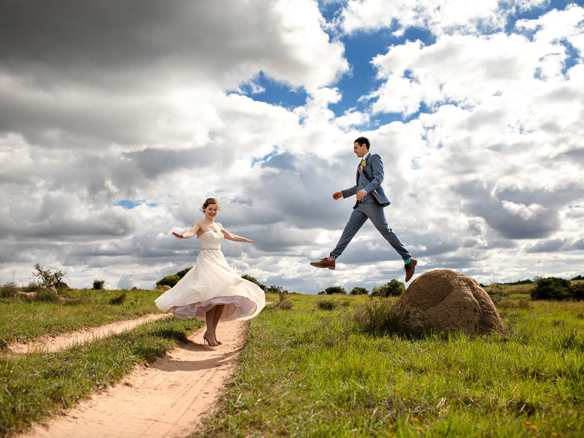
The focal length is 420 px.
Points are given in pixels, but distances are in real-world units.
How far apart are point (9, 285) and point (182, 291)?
45.9 ft

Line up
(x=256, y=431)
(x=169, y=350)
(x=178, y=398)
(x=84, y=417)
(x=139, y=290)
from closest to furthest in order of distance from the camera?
(x=256, y=431), (x=84, y=417), (x=178, y=398), (x=169, y=350), (x=139, y=290)

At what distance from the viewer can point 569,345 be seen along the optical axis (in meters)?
8.16

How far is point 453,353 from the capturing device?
6.94 meters

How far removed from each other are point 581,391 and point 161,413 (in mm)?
5373

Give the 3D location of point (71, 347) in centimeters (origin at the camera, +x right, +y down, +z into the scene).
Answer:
(-406, 236, 771)

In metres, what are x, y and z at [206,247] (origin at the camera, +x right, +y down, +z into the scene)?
(-2.06, 0.68, 10.06)

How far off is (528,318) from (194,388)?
12610mm

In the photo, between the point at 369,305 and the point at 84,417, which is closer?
the point at 84,417

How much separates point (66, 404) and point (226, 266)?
5282 mm

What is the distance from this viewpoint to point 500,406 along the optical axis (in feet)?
15.6

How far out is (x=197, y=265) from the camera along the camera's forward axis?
9.97 m

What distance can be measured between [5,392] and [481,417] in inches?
209

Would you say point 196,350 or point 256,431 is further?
point 196,350

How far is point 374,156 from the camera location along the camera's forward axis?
8.51m

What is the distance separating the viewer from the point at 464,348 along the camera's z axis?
23.9 ft

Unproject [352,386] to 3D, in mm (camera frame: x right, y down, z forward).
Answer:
(783, 2166, 5420)

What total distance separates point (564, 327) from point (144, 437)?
37.9ft

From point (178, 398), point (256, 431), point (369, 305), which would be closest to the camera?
point (256, 431)

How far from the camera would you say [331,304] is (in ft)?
64.4

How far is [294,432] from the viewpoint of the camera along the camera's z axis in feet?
13.8

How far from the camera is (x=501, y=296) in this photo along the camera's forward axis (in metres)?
20.8

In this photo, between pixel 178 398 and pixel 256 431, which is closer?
pixel 256 431
